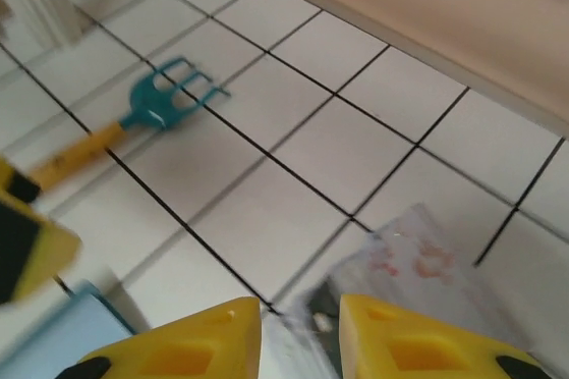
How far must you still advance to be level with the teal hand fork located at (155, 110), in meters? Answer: It's 0.304 meters.
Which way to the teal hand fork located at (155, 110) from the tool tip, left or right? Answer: Left for the teal hand fork located at (155, 110).
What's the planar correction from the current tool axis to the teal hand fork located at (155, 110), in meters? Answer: Move the gripper 0.135 meters to the left and 0.051 meters down.
